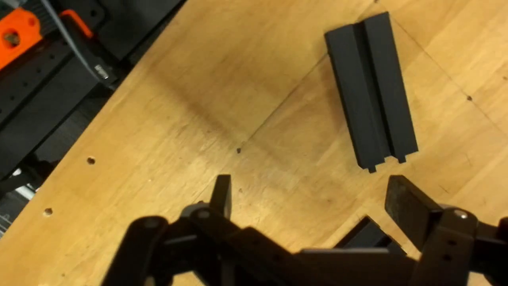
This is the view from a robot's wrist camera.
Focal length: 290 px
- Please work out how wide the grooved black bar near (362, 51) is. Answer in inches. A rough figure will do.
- 3 in.
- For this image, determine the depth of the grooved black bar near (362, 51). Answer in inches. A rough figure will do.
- 12 in.
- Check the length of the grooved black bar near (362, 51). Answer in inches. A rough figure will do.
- 6 in.
